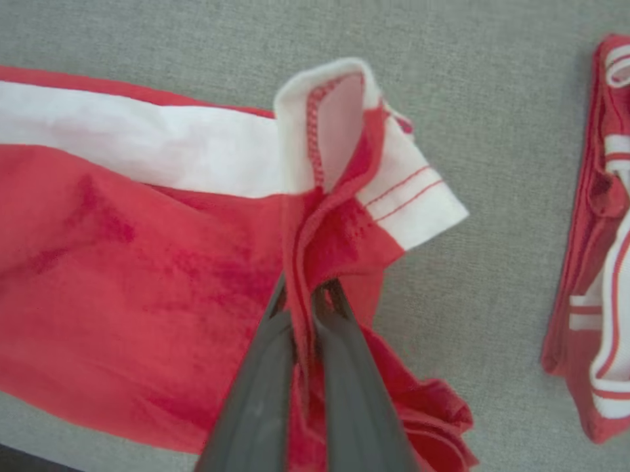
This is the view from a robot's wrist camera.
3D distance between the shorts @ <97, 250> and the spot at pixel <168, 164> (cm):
5.1
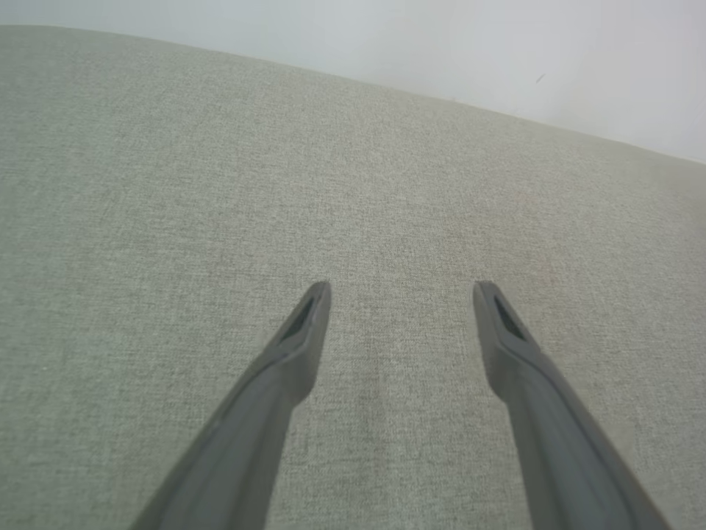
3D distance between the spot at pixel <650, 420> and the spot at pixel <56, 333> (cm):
28.6
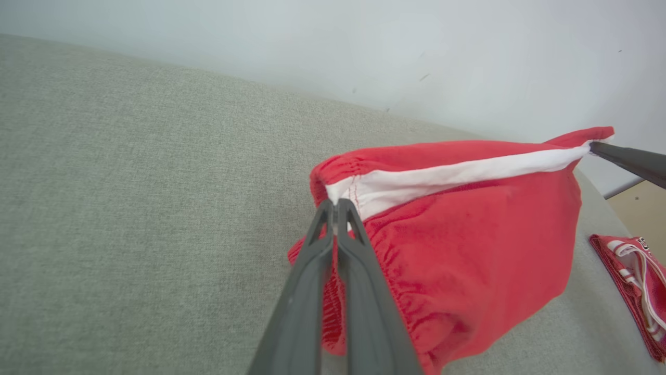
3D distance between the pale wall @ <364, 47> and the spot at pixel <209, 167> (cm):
33.6
